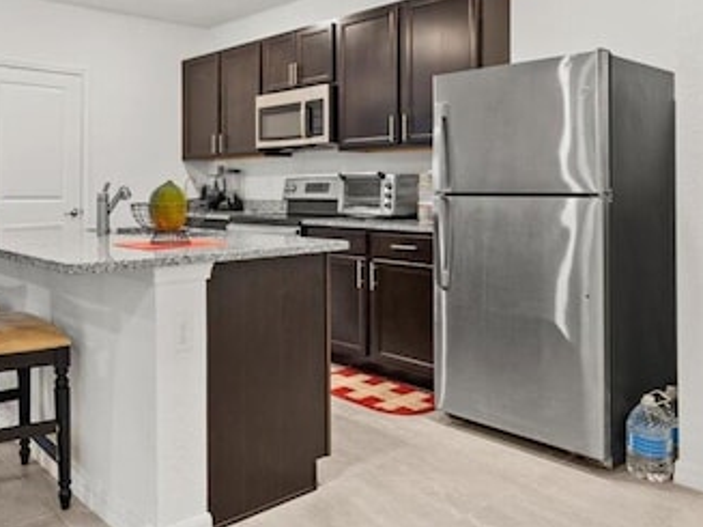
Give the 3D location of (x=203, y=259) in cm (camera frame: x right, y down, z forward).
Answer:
(-45, -1, 201)

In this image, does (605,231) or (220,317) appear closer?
(220,317)

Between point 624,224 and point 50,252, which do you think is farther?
point 624,224

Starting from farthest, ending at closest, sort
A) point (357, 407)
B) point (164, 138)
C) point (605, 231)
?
1. point (164, 138)
2. point (357, 407)
3. point (605, 231)

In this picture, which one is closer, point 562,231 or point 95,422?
point 95,422

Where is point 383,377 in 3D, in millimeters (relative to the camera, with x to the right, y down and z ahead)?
(163, 662, 4203)

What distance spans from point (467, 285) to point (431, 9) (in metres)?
1.79

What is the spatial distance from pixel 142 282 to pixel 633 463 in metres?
2.09

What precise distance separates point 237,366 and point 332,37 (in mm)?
2991

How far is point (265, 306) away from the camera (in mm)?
2349

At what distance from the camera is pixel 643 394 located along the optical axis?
3.19 m

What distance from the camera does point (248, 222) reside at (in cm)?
498

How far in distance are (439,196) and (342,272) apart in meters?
1.10

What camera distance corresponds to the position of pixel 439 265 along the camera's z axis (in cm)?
336

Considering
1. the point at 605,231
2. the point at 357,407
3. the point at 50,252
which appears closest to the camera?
the point at 50,252

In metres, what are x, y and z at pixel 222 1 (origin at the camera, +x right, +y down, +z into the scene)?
(-1.02, -2.09, 5.14)

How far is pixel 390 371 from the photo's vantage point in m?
4.16

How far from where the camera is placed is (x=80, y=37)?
16.5 ft

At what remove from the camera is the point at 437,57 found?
4.06 meters

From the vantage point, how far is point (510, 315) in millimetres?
3138

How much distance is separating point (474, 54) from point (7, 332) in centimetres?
291

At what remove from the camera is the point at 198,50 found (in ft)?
19.6

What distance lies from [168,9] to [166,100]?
808mm
